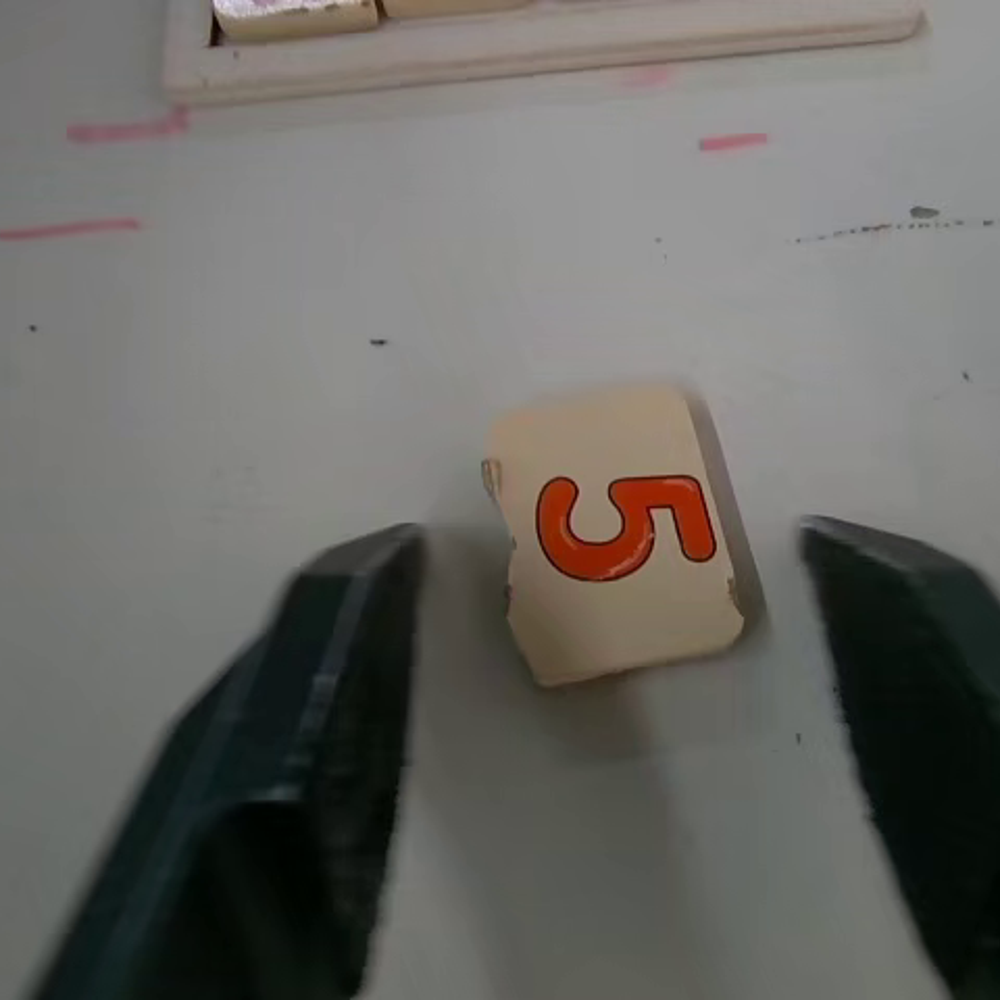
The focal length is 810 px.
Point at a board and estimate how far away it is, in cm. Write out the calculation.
Location: (548, 36)
Opposite edges: (165, 52), (773, 52)
Apparent span = 773 - 165 = 608 px
True span ~ 10.4 cm
Depth = focal length * true span / apparent span = 810 * 10.4 / 608 = 13.9 cm
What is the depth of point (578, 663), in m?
0.096
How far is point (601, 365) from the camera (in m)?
0.114
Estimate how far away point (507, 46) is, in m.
0.136
